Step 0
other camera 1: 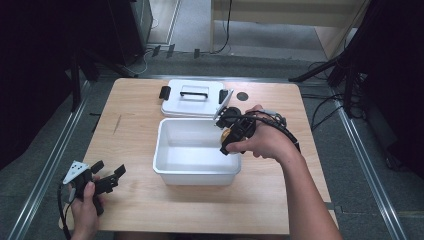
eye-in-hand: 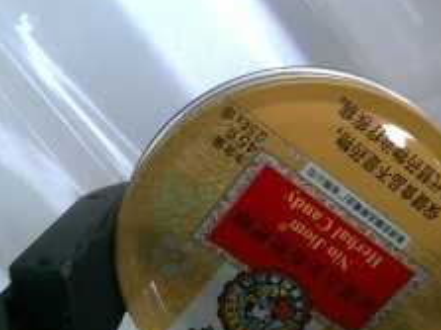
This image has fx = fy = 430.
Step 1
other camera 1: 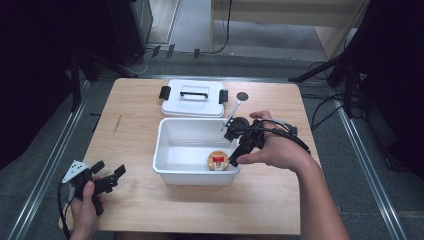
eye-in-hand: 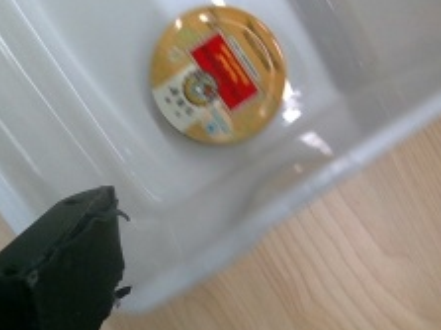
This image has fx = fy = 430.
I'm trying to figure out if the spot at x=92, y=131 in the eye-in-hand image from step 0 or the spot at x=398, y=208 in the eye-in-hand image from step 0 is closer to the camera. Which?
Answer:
the spot at x=398, y=208 in the eye-in-hand image from step 0
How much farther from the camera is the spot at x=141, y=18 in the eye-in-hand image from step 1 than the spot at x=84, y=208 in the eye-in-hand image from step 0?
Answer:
155 millimeters
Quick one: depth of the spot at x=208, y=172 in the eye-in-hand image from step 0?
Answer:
~74 millimeters
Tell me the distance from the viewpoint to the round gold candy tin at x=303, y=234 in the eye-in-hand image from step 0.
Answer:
~74 millimeters
